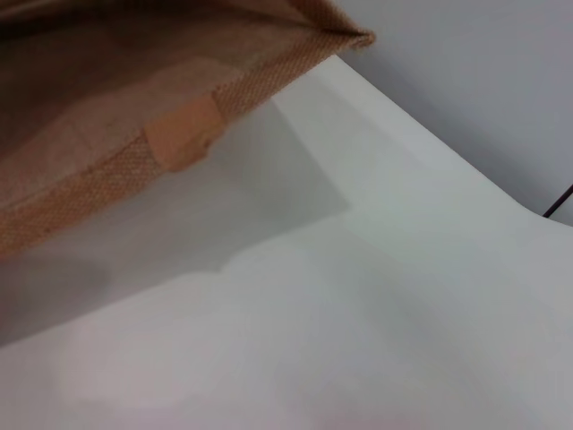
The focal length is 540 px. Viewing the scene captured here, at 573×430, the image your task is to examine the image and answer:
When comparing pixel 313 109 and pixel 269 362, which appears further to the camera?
pixel 313 109

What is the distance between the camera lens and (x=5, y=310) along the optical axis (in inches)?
10.80

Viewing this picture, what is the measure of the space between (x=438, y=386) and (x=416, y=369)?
14 mm

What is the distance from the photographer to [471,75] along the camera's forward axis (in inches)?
16.21

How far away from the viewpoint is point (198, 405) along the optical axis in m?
0.267

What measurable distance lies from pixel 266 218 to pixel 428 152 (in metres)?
0.144

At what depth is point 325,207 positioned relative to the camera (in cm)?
35.5

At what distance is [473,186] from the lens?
39.4cm

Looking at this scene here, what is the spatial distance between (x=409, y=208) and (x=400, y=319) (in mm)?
86

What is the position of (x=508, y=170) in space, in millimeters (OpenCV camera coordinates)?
(167, -35, 422)

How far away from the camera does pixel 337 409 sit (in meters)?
0.279

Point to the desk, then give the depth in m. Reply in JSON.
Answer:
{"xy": [376, 296], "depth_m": 0.323}

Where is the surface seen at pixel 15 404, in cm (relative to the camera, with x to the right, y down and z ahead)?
(-12.7, 8.6, 25.1)

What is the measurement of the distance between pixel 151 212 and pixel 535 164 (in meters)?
0.278

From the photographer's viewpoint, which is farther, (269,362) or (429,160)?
(429,160)

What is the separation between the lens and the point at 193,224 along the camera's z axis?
0.327 meters

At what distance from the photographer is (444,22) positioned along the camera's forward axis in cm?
41.2

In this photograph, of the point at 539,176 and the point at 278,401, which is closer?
the point at 278,401
